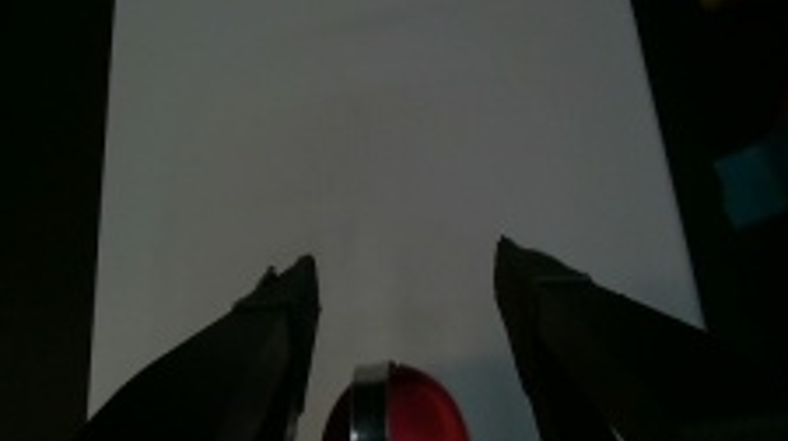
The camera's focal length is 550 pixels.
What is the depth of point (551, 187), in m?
0.227
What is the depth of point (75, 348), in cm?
26.0
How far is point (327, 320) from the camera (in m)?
0.233
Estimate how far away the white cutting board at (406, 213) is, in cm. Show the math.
Real size ≈ 26.0 cm
Opposite edges: (103, 213), (674, 213)
Apparent size = 674 - 103 = 571 px
Depth = focal length * real size / apparent size = 550 * 26.0 / 571 = 25.0 cm
